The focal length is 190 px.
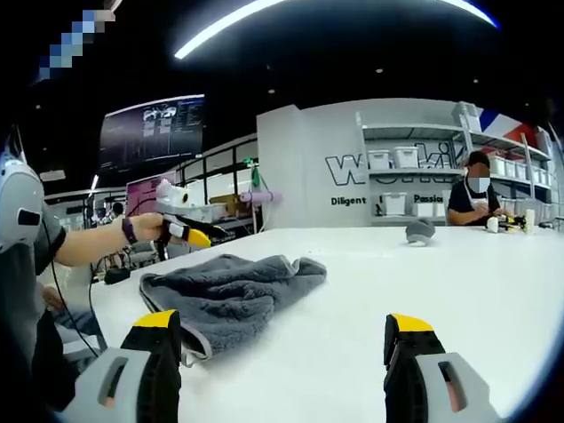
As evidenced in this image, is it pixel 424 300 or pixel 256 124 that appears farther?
pixel 256 124

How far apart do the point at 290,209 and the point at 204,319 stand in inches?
106.08

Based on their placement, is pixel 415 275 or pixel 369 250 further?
pixel 369 250

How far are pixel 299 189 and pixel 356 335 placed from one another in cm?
268.4

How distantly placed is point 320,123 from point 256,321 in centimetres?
303.5

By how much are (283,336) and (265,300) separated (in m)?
0.057

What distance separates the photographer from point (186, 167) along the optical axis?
4.782 meters

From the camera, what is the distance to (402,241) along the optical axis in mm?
619

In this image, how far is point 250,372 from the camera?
0.458 ft

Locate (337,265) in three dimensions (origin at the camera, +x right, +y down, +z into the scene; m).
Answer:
(0.145, 0.140, 0.464)

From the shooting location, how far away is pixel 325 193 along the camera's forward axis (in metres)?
2.781

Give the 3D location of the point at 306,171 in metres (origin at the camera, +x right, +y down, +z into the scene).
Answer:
(0.385, -0.633, 2.870)

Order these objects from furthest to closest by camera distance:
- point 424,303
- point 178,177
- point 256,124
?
point 178,177, point 256,124, point 424,303

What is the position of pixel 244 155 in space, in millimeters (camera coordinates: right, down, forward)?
(-803, -1210, 3895)

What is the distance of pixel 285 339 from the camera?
0.200 m

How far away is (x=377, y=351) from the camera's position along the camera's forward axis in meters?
0.147

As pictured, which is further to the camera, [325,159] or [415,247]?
[325,159]

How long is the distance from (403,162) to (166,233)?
2.157m

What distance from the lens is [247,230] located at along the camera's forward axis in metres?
2.772

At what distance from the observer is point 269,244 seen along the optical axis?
2.642ft

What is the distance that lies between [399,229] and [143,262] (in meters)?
2.609

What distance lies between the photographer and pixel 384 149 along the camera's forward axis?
2305 millimetres

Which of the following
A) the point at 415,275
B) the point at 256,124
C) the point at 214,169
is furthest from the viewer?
the point at 214,169
